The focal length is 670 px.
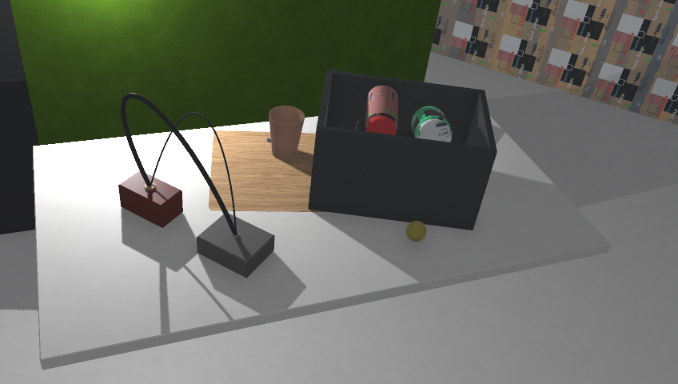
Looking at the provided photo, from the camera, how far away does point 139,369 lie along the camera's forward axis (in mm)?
2257

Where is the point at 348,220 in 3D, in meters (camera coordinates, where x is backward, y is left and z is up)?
(-1.521, -0.023, -0.064)

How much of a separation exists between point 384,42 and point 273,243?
3.300ft

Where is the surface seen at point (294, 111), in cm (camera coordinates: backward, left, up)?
(-166.1, 10.9, 19.8)

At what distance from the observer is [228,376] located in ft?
7.46

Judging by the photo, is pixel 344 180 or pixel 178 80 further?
pixel 178 80

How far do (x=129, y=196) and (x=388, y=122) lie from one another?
1.901 ft

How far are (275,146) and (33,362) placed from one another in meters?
1.24

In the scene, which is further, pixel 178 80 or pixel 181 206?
pixel 178 80

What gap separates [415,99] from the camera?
1.62m

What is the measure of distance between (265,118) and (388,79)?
2.270 ft

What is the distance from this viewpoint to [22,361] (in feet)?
7.33

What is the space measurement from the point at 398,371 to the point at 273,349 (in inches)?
17.56

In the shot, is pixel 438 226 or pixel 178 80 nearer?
pixel 438 226

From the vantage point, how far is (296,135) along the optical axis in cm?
162.8

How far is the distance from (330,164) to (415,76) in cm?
94.9

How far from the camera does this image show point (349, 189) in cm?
149.1

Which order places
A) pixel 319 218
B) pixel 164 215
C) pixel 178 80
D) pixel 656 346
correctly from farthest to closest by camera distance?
1. pixel 656 346
2. pixel 178 80
3. pixel 319 218
4. pixel 164 215

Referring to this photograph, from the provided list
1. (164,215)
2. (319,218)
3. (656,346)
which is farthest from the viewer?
(656,346)

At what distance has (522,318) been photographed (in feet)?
8.61

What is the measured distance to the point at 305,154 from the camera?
1704 millimetres

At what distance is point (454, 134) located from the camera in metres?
1.67

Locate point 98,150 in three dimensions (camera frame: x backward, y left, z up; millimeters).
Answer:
(-1623, 579, 99)
